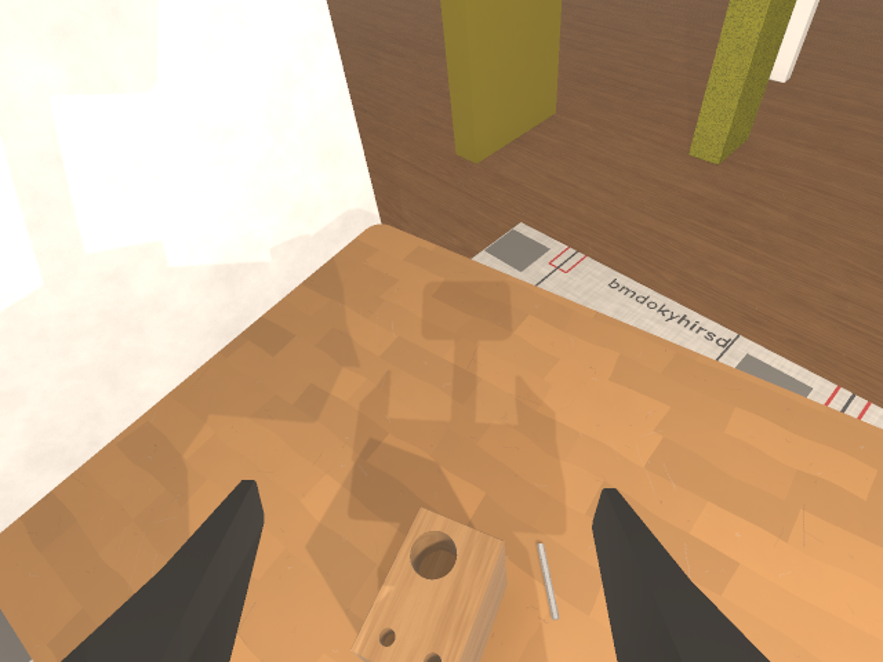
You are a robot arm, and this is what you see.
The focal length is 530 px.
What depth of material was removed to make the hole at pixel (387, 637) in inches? 0.5
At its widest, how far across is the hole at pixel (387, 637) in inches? 0.3
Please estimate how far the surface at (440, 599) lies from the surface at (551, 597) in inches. 3.7
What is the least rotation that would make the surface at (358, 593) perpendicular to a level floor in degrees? 90
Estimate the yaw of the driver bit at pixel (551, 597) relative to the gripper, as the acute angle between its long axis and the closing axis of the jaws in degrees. 84
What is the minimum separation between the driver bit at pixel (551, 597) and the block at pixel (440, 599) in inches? 0.9
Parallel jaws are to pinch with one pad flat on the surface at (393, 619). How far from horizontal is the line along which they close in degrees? 90
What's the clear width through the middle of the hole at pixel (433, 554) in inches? 0.9
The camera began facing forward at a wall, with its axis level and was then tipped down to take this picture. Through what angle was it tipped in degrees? 49
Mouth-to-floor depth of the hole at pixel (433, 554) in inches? 1.2
